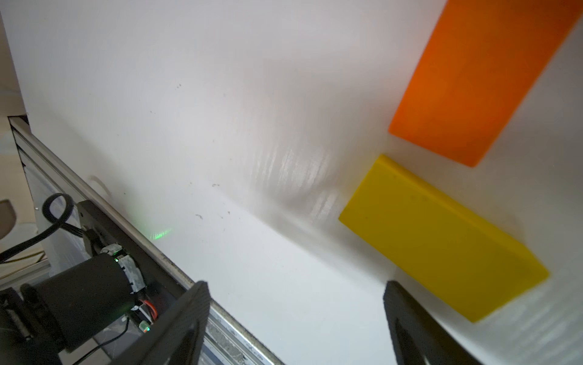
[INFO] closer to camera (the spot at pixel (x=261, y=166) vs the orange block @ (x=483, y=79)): the orange block @ (x=483, y=79)
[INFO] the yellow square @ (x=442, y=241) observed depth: 7 cm
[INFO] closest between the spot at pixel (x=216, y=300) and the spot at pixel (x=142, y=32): the spot at pixel (x=142, y=32)
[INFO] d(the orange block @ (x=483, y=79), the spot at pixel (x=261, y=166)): 9 cm
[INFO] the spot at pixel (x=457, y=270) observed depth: 7 cm
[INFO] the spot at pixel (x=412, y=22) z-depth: 7 cm
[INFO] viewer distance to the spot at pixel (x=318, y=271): 11 cm
